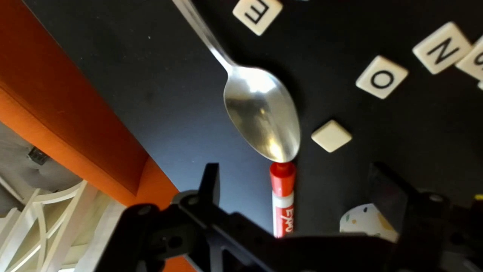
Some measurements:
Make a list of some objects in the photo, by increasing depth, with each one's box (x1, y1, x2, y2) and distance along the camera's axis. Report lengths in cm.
white letter tile: [413, 22, 472, 74], 13.5 cm
white letter tile: [356, 56, 408, 99], 15.0 cm
silver metal spoon: [173, 0, 301, 162], 16.7 cm
white letter tile: [311, 120, 352, 153], 18.1 cm
red and white marker: [270, 162, 296, 238], 19.6 cm
white speckled object: [340, 203, 398, 243], 21.1 cm
white wooden chair: [0, 181, 98, 272], 94.2 cm

